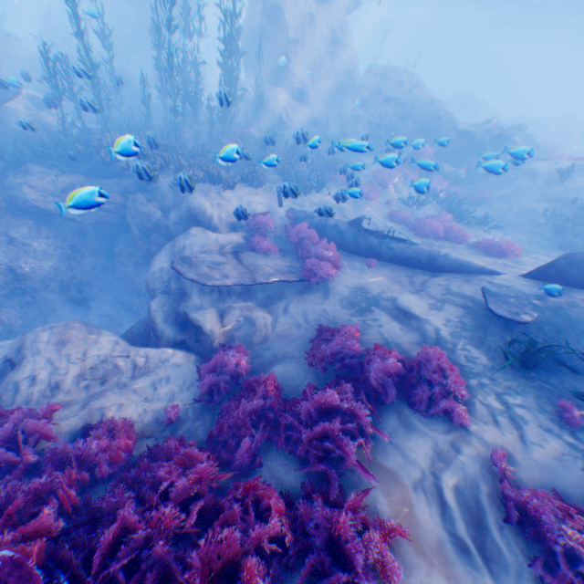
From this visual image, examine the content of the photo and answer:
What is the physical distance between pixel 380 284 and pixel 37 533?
8243 mm

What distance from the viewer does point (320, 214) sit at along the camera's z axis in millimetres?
8539

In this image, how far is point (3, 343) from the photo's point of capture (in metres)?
7.00

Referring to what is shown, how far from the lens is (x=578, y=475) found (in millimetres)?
4207

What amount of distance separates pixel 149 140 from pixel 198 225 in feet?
10.3

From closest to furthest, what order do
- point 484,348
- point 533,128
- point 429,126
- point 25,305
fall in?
point 484,348, point 25,305, point 429,126, point 533,128

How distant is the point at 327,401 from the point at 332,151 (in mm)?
10177

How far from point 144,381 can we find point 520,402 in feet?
24.1

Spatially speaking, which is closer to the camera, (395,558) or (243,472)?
(395,558)

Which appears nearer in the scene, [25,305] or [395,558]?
[395,558]

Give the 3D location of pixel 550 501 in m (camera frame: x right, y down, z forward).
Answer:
(3.34, 2.70, 3.77)

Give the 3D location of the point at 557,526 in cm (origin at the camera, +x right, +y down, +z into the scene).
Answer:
(316, 278, 347)

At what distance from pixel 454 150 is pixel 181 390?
21234mm

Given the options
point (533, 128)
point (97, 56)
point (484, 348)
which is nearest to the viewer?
point (484, 348)

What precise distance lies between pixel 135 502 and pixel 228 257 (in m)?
6.36

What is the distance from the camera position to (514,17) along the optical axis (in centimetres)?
3728

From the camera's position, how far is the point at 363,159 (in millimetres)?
18859

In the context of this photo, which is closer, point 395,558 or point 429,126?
point 395,558

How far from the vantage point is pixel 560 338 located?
6.10 metres

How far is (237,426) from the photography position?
512cm

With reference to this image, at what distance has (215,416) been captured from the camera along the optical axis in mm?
5781

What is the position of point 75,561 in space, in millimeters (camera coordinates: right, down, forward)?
(-2112, 2628, 2846)

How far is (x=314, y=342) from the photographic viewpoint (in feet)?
21.7
